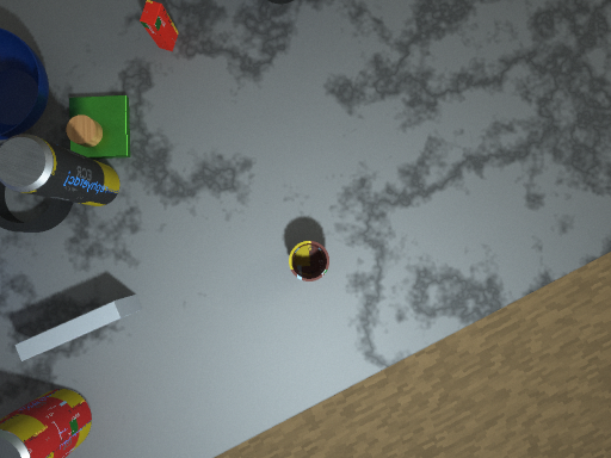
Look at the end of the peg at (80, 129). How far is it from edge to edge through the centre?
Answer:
3 cm.
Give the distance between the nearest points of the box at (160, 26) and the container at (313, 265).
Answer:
29 cm.
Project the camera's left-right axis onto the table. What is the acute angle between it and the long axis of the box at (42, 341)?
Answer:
24°.
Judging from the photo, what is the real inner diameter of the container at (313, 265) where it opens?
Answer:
4 cm.
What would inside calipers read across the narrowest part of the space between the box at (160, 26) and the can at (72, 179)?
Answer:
16 cm.
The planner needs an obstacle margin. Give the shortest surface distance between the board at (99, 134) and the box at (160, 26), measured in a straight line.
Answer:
7 cm.
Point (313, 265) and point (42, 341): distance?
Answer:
31 cm.
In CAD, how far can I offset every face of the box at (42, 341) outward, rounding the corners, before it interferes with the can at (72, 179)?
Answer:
12 cm.
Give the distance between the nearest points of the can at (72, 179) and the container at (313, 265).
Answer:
23 cm.
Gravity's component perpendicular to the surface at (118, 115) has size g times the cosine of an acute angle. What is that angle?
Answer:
0°.
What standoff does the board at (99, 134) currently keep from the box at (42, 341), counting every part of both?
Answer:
17 cm.
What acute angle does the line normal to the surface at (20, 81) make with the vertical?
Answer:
0°.
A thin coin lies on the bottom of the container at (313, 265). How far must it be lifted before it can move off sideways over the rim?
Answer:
5 cm.
